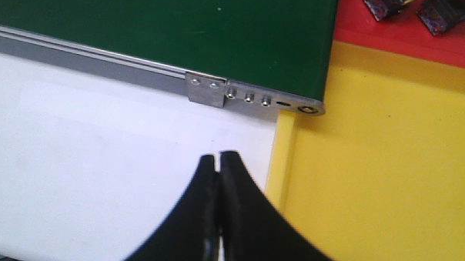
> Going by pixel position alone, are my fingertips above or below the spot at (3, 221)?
Above
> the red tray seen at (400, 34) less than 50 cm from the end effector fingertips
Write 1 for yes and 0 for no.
1
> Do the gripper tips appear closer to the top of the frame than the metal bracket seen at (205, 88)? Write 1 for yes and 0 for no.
0
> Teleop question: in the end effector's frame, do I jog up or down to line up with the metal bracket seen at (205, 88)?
Down
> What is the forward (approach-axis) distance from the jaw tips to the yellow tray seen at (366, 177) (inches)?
7 in
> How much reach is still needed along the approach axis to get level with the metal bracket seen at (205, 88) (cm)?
20 cm
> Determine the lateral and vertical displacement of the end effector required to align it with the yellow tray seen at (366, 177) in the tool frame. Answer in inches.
5 in to the right, 5 in down
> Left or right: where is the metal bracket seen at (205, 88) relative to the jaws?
Left
